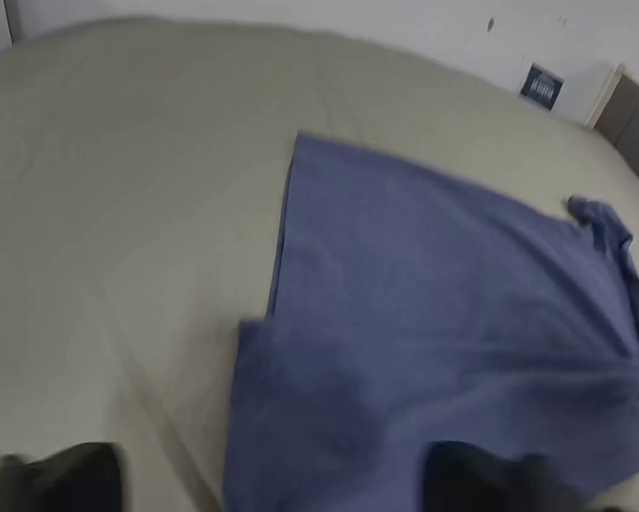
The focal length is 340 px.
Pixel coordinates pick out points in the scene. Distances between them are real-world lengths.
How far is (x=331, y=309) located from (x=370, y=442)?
98 mm

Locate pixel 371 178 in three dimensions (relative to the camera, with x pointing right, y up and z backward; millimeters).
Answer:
(57, 84, -363)

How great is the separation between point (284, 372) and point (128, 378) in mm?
101

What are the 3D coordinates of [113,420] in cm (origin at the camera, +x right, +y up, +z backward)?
(-12.1, -9.7, -16.0)

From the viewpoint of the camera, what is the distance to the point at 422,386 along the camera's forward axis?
0.722 ft

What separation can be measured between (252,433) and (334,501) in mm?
63

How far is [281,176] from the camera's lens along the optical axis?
333mm

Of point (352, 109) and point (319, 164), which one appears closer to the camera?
point (319, 164)

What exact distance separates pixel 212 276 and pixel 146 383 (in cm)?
9.2

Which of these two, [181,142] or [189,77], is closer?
[181,142]

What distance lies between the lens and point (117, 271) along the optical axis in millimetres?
224

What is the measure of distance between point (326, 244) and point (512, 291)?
19.1 centimetres

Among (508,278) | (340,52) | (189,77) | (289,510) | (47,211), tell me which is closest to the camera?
(289,510)

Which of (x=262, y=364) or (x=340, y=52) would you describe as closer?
(x=262, y=364)

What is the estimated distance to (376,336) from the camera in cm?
23.8

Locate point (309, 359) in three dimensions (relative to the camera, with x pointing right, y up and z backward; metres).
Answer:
(-0.005, -0.068, -0.215)

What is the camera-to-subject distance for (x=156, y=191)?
0.285 m

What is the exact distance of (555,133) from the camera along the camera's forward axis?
836 mm

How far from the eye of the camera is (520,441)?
213 mm

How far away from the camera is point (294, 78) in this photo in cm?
53.4

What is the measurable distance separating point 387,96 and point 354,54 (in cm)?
28.7

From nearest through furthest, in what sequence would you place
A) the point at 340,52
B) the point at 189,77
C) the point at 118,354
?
the point at 118,354
the point at 189,77
the point at 340,52

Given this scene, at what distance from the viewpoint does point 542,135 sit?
0.757m
